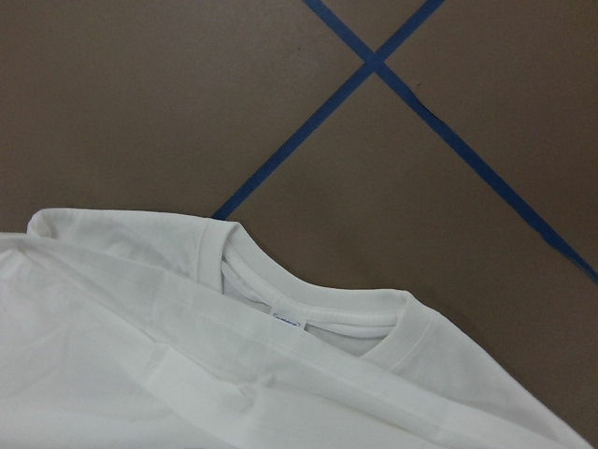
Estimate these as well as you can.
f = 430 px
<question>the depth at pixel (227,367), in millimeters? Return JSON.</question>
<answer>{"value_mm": 293}</answer>
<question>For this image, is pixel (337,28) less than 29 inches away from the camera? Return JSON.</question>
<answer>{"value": true}</answer>
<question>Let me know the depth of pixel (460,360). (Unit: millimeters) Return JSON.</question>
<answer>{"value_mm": 294}</answer>
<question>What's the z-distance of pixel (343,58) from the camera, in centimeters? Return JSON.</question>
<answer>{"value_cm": 34.4}</answer>
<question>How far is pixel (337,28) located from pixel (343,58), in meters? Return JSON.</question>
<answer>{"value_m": 0.025}</answer>
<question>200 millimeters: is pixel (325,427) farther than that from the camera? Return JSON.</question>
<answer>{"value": true}</answer>
